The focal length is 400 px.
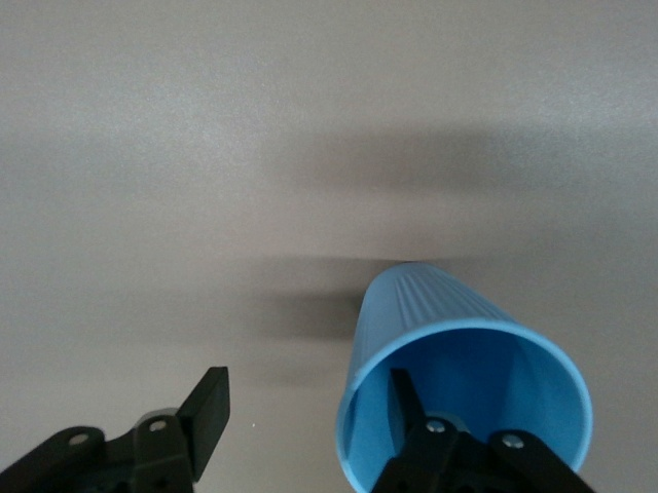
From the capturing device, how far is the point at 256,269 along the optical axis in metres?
0.221

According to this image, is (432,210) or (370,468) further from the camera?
(432,210)

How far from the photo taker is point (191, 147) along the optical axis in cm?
20.4

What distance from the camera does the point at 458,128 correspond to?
20.1 centimetres

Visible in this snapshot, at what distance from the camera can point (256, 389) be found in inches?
9.46

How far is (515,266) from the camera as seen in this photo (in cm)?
21.9

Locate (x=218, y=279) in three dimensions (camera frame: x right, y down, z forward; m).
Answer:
(-0.064, 0.016, 0.223)

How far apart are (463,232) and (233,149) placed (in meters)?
0.129

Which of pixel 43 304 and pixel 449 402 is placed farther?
pixel 43 304

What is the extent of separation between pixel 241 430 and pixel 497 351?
16.2 centimetres

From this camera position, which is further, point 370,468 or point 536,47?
point 536,47

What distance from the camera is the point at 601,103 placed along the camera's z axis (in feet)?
0.647

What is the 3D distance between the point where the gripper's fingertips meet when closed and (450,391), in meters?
0.075

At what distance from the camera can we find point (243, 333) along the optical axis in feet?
0.757

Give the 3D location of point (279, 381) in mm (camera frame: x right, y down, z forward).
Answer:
(-32, 78, 239)

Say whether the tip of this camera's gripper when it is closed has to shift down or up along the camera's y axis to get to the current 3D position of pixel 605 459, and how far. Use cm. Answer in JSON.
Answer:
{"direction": "down", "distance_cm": 7.0}

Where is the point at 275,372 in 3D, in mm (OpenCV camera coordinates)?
(-34, 72, 237)

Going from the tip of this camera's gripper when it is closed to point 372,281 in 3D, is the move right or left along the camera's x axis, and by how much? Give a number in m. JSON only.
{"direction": "right", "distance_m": 0.033}

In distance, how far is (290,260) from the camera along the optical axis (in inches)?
8.63

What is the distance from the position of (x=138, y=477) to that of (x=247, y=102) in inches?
6.60

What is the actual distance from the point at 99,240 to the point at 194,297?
6.0 centimetres

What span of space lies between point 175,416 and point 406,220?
144 mm

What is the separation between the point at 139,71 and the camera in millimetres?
195

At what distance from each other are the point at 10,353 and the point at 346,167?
0.745 ft

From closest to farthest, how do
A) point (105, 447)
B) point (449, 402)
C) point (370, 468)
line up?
point (105, 447), point (370, 468), point (449, 402)

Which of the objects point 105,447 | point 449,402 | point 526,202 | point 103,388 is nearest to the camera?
point 105,447

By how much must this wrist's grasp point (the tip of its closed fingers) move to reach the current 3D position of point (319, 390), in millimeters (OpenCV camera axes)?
(2, 22, 76)
